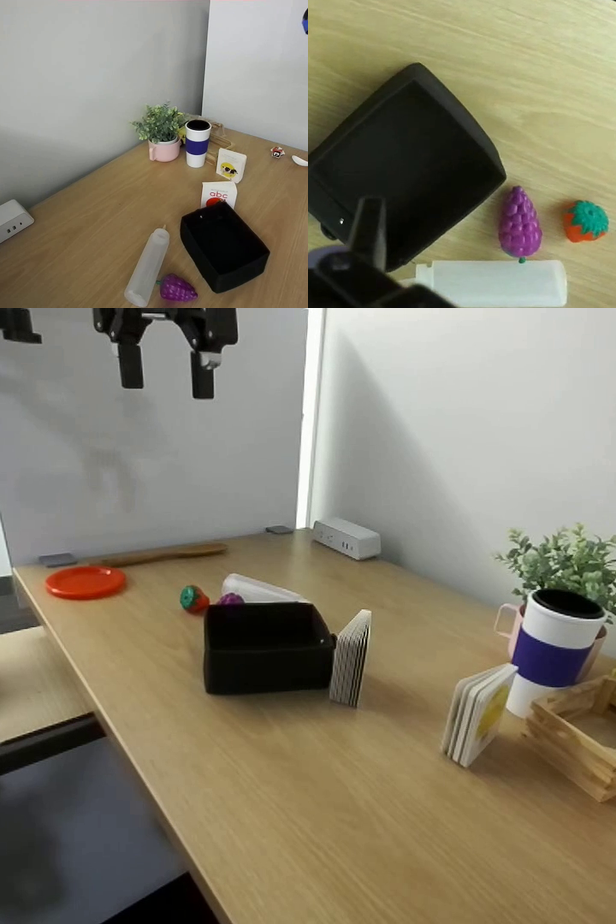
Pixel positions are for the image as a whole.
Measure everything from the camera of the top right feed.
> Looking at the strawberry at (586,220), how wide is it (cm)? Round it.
It measures about 5 cm.
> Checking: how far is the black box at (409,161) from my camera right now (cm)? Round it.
It's roughly 52 cm from the lens.
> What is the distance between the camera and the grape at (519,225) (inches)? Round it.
Maybe 20 in.
